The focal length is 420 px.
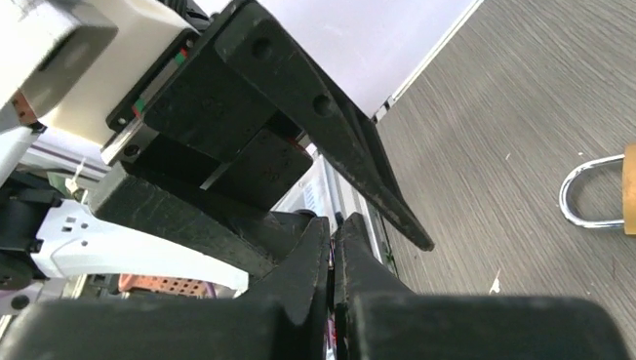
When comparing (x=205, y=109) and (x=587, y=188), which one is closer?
(x=205, y=109)

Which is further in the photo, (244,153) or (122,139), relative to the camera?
(244,153)

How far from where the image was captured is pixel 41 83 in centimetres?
12.8

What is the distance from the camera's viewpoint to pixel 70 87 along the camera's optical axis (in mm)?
145

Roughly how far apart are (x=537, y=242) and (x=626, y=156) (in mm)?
91

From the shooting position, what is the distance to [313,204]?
680 mm

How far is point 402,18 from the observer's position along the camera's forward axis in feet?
2.009

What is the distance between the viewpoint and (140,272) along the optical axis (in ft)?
1.368

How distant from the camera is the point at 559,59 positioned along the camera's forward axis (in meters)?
0.377

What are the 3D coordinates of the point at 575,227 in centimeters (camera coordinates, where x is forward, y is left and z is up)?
(30.8, -19.4, -3.6)

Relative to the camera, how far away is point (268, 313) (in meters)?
0.039

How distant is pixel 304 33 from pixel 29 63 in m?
0.538

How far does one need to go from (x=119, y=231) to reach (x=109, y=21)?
0.310m

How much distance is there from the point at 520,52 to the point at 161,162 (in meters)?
0.388

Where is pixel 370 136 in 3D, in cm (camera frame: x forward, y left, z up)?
(21.7, -2.7, 2.3)

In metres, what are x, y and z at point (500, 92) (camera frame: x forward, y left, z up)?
(0.426, -0.190, 0.091)

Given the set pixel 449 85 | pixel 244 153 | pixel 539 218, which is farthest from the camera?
pixel 449 85

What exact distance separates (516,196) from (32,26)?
1.175 ft

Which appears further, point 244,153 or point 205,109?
point 244,153

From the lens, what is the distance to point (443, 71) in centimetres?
52.6

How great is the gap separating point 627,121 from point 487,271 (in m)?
0.161

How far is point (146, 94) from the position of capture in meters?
0.158

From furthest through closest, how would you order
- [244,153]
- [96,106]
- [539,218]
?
[539,218], [244,153], [96,106]
